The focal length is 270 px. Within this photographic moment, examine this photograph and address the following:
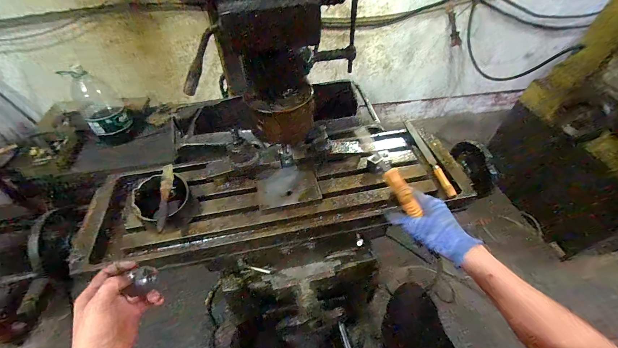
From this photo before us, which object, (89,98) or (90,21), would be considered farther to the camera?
(90,21)

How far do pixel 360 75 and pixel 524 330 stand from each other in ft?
5.684

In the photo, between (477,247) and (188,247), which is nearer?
(477,247)

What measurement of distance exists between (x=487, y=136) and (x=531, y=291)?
2.126 m

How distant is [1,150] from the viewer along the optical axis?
1.170m

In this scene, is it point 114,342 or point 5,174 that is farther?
point 5,174

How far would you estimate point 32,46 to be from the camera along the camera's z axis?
1394 millimetres

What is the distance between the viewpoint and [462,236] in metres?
0.383

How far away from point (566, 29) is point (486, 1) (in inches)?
20.77

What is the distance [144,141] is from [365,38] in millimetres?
1403

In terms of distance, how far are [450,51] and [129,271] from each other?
2.001 meters

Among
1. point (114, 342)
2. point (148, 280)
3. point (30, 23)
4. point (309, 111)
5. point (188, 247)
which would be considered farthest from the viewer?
point (30, 23)

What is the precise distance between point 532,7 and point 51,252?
2578 mm

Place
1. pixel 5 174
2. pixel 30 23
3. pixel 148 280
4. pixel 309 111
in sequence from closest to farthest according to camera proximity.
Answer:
pixel 148 280 → pixel 309 111 → pixel 5 174 → pixel 30 23

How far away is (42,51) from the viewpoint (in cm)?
140.1

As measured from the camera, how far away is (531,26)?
1.719 metres

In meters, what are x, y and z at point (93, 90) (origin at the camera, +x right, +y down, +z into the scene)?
(-0.993, -0.381, 1.224)

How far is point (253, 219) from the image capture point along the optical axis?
0.533 m

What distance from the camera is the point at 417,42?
5.538 ft

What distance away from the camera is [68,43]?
1395 mm

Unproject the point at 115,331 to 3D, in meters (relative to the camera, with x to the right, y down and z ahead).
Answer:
(-0.223, 0.182, 0.307)

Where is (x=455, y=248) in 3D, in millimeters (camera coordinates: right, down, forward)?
(202, 103, 368)

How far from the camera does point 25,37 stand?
54.18 inches
